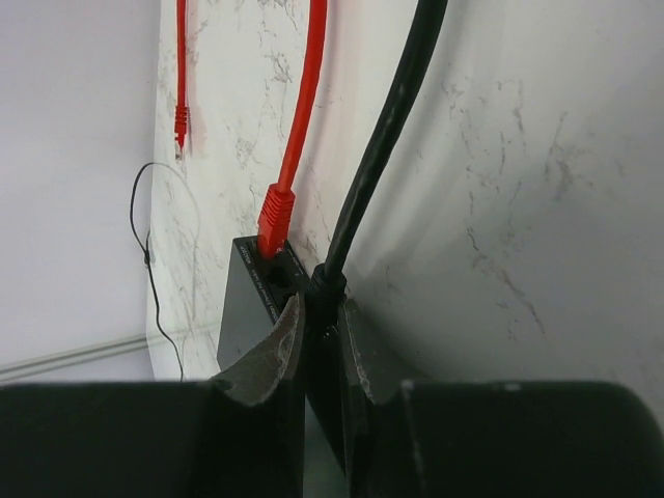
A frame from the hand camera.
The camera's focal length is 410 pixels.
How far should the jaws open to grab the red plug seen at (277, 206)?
1.4 centimetres
